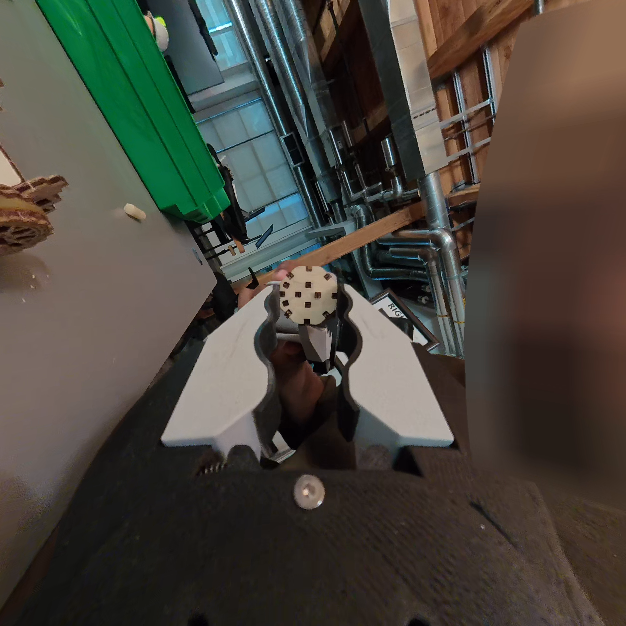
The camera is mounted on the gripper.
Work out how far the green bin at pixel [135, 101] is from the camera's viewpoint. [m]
The depth is 0.340 m.
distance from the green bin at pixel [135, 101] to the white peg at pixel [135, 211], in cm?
Just about 20.2 cm.
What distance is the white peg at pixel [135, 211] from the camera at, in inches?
It's about 10.1 in away.
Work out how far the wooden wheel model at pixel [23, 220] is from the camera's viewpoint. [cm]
The camera is 7.6 cm from the wooden wheel model at pixel [23, 220].
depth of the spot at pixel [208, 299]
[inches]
Approximately 80.3 in.
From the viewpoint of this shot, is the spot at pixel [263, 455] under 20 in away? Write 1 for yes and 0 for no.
1
